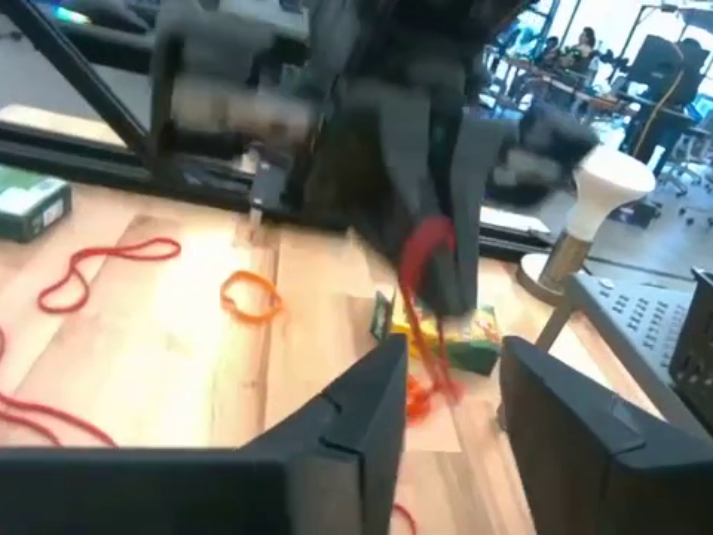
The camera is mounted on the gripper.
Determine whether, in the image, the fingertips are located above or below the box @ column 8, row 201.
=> below
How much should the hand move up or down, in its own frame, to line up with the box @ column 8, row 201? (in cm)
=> down by 2.6 centimeters
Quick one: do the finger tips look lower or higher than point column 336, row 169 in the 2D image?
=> lower
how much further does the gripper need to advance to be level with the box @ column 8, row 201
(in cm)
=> approximately 27.7 centimeters
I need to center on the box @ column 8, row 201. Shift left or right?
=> left
